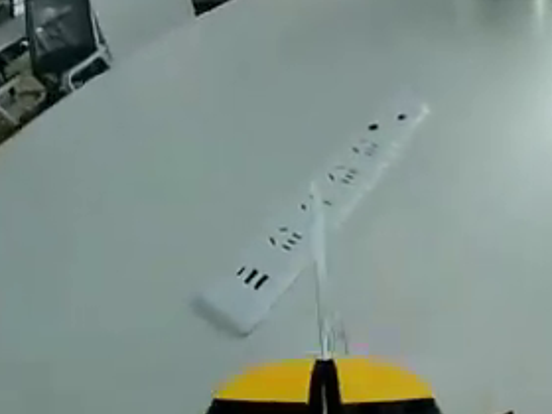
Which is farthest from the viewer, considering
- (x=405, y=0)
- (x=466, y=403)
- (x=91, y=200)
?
(x=405, y=0)

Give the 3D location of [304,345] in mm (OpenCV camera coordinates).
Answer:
(17, 91, 261)

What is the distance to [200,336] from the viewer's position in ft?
0.935

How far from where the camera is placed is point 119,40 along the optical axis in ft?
7.705

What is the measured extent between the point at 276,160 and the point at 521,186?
23.0 cm

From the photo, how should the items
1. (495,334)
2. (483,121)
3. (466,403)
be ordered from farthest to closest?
1. (483,121)
2. (495,334)
3. (466,403)

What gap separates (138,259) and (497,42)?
529mm

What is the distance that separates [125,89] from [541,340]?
2.150 feet

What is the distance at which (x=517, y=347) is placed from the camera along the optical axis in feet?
0.716

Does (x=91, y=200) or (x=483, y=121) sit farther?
(x=91, y=200)

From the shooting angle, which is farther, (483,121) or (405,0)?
(405,0)

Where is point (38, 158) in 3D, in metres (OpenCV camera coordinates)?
(-0.355, -0.063, 0.544)

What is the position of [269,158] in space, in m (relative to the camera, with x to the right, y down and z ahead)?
(-0.007, -0.048, 0.413)

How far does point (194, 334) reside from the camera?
0.287 metres

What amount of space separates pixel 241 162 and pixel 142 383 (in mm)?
235

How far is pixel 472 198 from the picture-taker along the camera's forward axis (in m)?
0.312

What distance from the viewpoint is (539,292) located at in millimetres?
238

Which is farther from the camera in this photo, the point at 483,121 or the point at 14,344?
the point at 483,121

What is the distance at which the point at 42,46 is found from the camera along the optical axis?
1.592 metres

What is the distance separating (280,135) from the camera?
43.7 cm

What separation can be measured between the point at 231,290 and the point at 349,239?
9.8 cm

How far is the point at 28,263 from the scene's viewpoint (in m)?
0.382

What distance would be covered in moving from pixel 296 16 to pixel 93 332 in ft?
2.068
